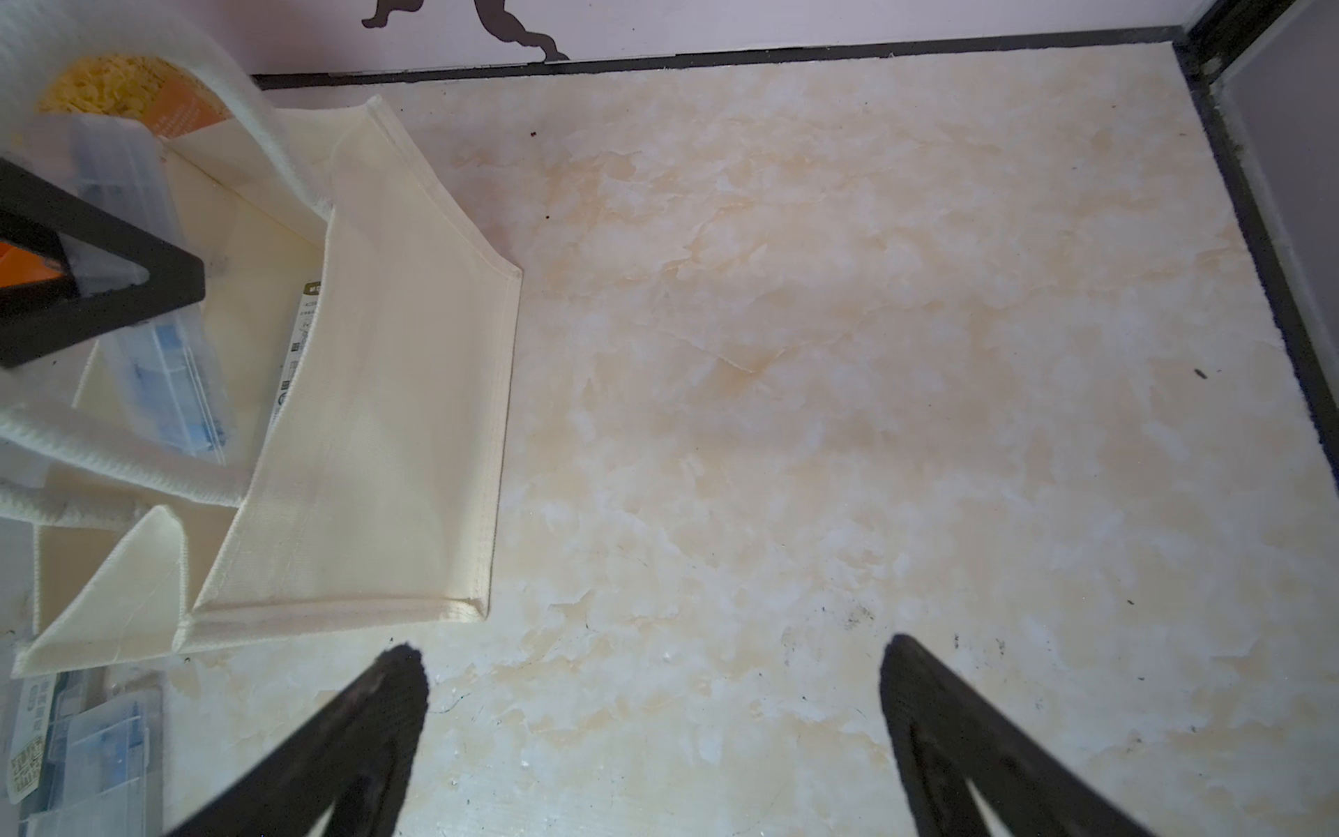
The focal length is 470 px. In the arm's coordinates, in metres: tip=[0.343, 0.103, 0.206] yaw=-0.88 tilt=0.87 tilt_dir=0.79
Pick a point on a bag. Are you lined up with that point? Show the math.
Bag: pixel (337, 536)
Where the gripper would land if it went straight down: (697, 639)
Error right in the image ≈ -0.154 m
Error up in the image ≈ 0.042 m
Image right, in the arm's axes = (cos(yaw), sin(yaw)) = (cos(-0.88), sin(-0.88)) = (0.637, -0.771)
Image up, in the arm's axes = (-sin(yaw), cos(yaw)) = (0.771, 0.637)
Move = error right × image right + error up × image up = -0.154 × (0.637, -0.771) + 0.042 × (0.771, 0.637) = (-0.066, 0.145) m
Goal = tip + move = (0.343, 0.103) + (-0.066, 0.145) = (0.277, 0.248) m
Length of the move = √((-0.066)² + 0.145²) = 0.159 m
Lined up (within 0.02 m)? 0.159 ≥ 0.02, so no
